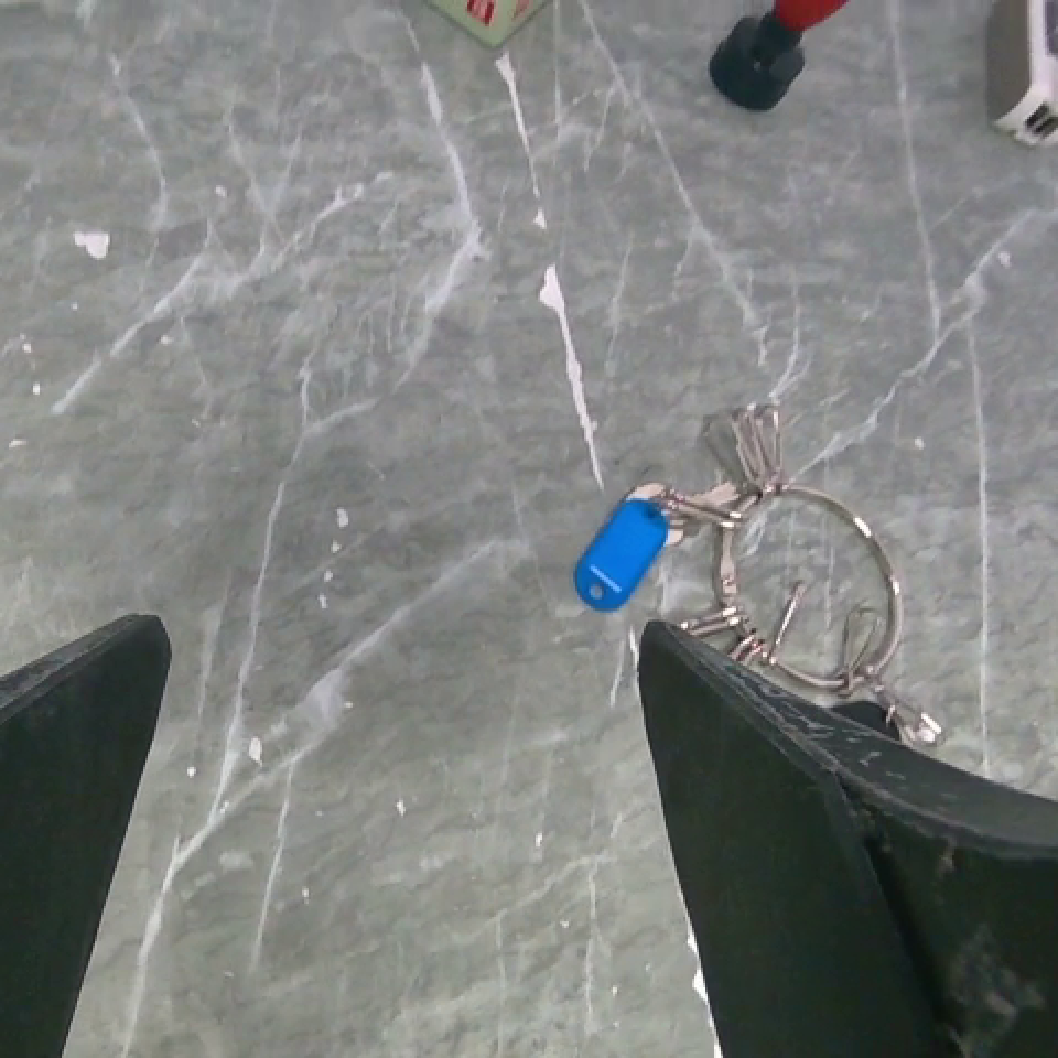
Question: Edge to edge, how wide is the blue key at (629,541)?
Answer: 0.9 inches.

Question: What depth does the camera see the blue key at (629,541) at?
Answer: 12.6 inches.

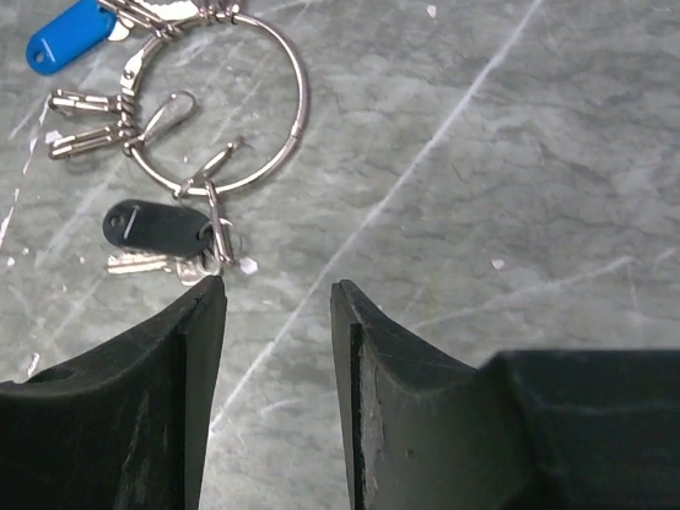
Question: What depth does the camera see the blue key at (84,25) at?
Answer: 8.8 inches.

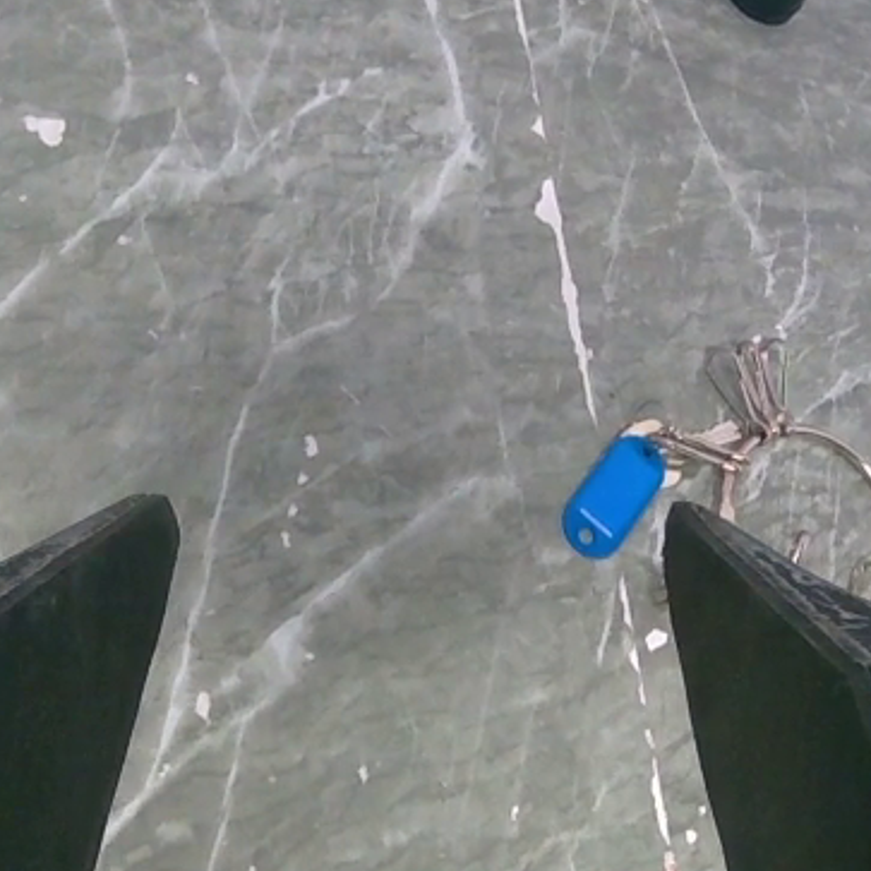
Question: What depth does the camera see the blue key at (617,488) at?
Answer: 12.5 inches.

